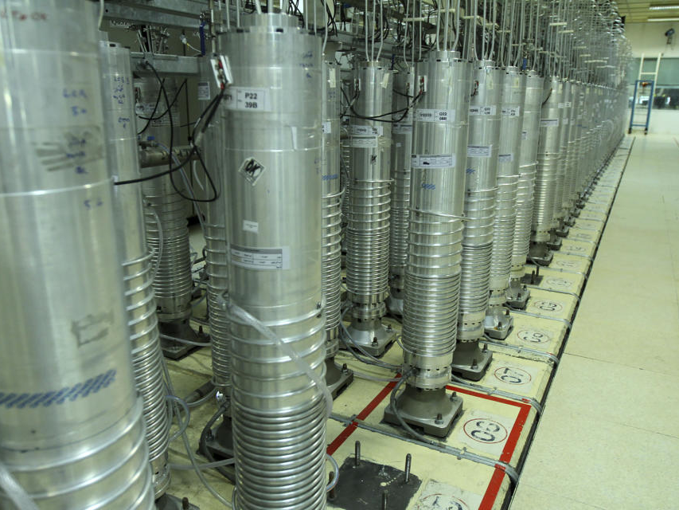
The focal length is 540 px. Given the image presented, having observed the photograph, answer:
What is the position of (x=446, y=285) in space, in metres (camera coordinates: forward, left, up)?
(2.55, -0.51, -0.15)

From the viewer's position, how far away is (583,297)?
456cm

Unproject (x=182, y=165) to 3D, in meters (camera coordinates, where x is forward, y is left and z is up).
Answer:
(1.43, 0.42, 0.24)

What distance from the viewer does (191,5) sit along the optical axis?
93.5 inches

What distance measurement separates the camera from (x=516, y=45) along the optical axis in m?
3.86

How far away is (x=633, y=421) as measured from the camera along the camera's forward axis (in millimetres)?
2842

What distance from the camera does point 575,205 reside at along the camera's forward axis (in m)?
7.25

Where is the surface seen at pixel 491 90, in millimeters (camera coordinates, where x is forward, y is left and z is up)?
(2764, -786, 849)

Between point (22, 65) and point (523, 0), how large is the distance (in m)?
3.39

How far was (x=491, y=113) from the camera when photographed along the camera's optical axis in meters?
2.78

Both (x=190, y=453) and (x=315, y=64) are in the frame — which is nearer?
(x=315, y=64)

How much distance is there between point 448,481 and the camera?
7.57 feet

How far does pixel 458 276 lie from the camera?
2.63 metres

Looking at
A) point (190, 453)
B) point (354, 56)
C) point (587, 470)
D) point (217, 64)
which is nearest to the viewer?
point (217, 64)

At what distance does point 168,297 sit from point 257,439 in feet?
6.93

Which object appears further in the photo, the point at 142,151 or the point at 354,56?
the point at 354,56

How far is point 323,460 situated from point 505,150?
2.48 m

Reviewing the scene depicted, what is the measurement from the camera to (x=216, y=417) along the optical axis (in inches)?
92.1

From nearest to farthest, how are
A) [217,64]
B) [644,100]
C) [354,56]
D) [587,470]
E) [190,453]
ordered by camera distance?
[217,64] < [190,453] < [587,470] < [354,56] < [644,100]

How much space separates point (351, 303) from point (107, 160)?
2.82 meters

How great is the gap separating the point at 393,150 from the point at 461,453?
226cm

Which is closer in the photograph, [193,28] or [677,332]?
[193,28]

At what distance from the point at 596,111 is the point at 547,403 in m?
6.93
